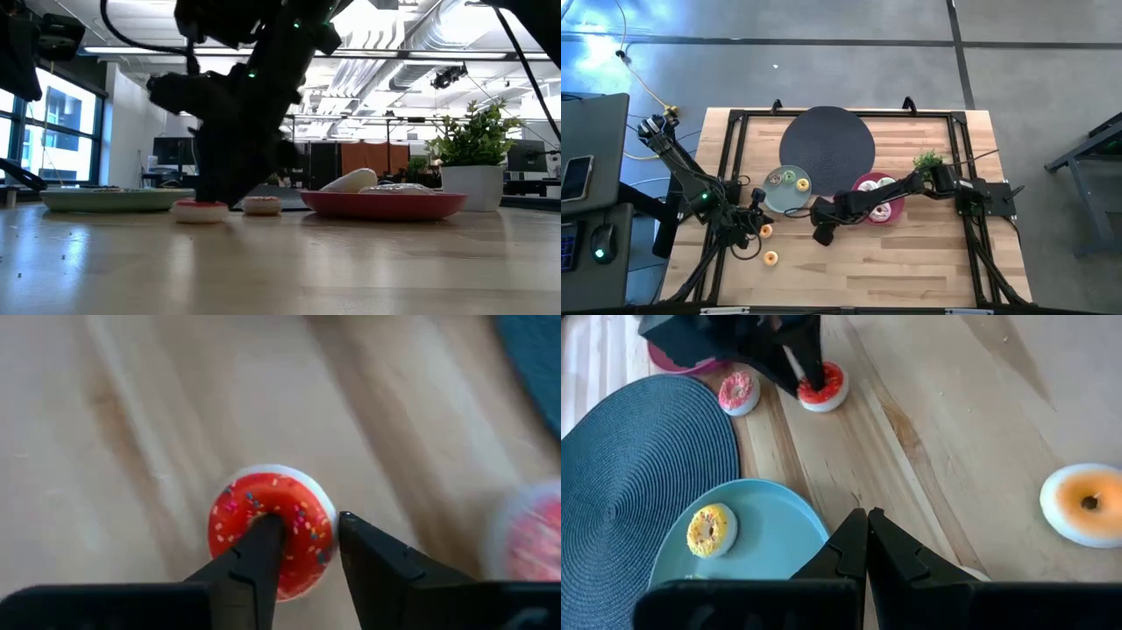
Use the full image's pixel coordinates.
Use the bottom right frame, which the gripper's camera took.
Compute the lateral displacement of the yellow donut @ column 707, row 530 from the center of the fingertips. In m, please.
0.131 meters to the left

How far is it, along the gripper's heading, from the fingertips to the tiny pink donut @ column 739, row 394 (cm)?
about 21.0 centimeters

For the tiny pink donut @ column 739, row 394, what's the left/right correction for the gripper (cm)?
12.0 centimeters to the left

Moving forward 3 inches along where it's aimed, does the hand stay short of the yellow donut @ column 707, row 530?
yep

